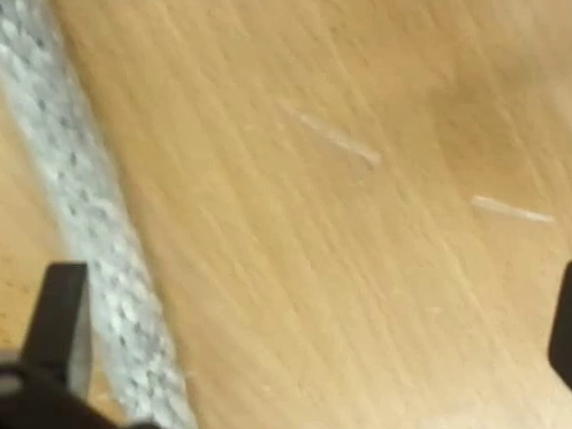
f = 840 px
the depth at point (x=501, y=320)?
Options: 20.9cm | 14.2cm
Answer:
20.9cm
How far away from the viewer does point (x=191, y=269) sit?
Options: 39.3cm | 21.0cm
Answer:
21.0cm
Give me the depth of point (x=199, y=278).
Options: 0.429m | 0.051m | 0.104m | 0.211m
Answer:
0.211m
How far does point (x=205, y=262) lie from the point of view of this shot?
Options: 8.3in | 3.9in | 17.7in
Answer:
8.3in
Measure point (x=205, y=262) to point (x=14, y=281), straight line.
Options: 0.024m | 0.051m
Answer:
0.051m
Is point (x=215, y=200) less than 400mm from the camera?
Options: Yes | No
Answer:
Yes
